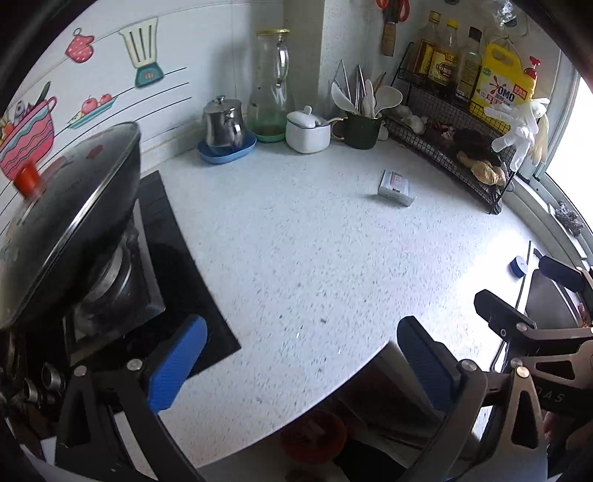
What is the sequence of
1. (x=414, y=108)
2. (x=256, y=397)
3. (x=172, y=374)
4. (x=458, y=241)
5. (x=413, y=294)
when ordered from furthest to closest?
(x=414, y=108) > (x=458, y=241) > (x=413, y=294) > (x=256, y=397) > (x=172, y=374)

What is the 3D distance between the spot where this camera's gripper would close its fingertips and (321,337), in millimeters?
119

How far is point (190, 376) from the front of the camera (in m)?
0.192

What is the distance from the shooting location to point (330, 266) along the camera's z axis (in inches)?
11.16

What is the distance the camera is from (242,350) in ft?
0.710

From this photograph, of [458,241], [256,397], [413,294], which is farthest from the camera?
[458,241]

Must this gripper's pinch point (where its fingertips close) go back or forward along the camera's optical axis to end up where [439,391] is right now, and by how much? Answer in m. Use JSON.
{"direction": "back", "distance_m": 0.070}

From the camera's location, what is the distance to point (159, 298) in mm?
235

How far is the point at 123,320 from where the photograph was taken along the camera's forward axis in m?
0.210

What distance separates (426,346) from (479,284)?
0.989 ft

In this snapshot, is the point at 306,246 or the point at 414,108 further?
the point at 414,108

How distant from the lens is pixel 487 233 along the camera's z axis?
33.8 cm

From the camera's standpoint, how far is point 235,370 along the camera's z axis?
0.203 m

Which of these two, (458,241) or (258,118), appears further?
(258,118)

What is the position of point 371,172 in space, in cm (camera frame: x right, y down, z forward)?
(14.4, -14.8, 41.6)

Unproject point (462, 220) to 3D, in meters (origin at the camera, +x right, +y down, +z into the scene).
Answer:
(0.316, -0.052, 0.353)

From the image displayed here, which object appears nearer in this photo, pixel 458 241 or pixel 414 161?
pixel 458 241

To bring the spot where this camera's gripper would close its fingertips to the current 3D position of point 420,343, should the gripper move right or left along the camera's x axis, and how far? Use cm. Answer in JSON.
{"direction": "right", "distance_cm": 5.3}

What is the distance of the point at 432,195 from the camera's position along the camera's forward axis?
0.389m

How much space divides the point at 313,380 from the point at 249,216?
0.787ft

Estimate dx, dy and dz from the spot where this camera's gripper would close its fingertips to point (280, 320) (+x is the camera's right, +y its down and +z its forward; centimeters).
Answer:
(-2.1, 4.6, 10.9)

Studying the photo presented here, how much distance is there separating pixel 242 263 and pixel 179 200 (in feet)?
0.604

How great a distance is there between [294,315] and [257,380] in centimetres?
8.4

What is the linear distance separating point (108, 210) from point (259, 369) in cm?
20.6

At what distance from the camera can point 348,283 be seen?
270mm

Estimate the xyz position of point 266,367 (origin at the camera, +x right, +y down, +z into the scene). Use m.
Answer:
(-0.034, 0.123, 0.208)

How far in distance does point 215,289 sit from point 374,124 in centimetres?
44.8
